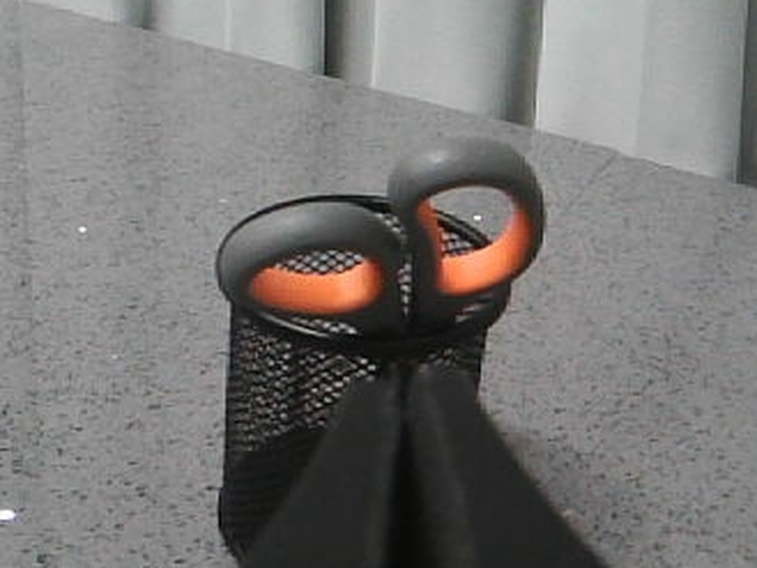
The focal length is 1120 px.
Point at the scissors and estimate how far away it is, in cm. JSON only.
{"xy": [383, 290], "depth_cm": 26.6}
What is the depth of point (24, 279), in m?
0.50
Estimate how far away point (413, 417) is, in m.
0.10
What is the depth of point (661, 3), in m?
0.65
